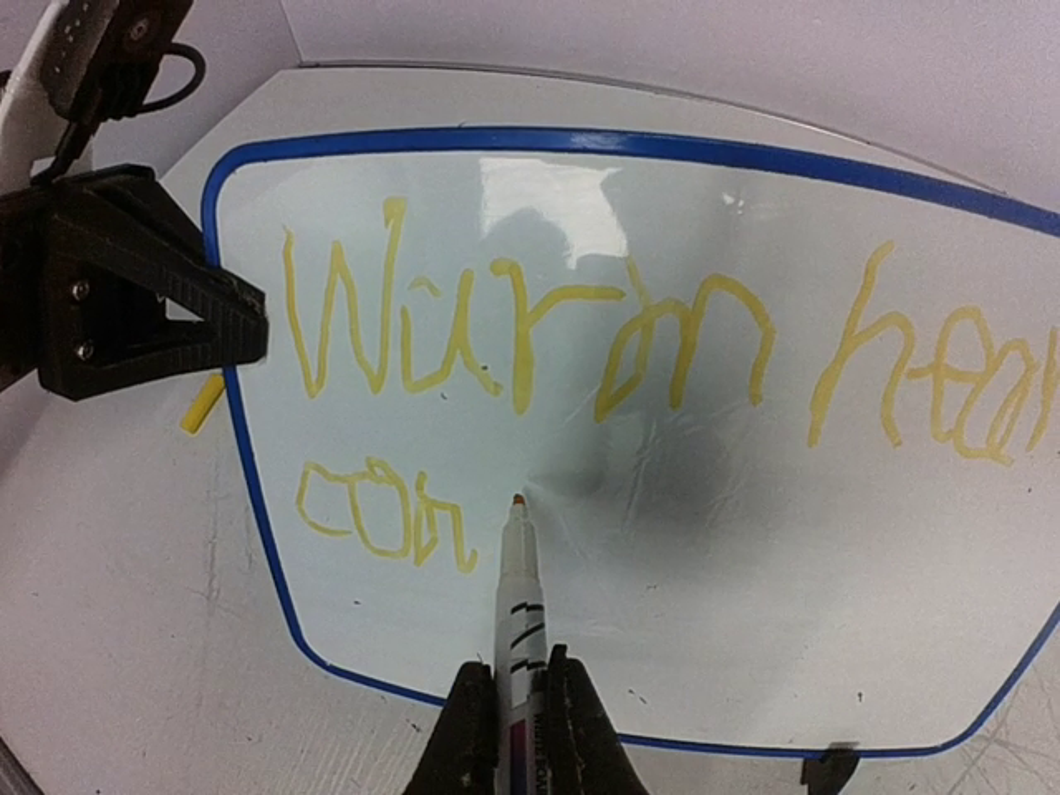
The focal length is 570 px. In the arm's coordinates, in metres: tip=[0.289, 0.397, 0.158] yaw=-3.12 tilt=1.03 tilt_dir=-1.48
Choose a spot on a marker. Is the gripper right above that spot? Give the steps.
Marker: at (517, 572)
Spot straight below the gripper: (568, 704)
Error right in the picture: about -0.003 m
Error up in the picture: about 0.025 m
Picture right, in the arm's axes = (cos(yaw), sin(yaw)) = (cos(-3.12), sin(-3.12)) = (-1.000, -0.022)
Picture up, in the arm's axes = (-sin(yaw), cos(yaw)) = (0.022, -1.000)
Move = error right * picture right + error up * picture up = -0.003 * (-1.000, -0.022) + 0.025 * (0.022, -1.000) = (0.004, -0.025) m
Target = tip + move = (0.289, 0.397) + (0.004, -0.025) = (0.293, 0.372) m
Distance to move = sqrt(0.004^2 + (-0.025)^2) = 0.025 m
Lined up (within 0.02 m)? 0.025 >= 0.02, so no
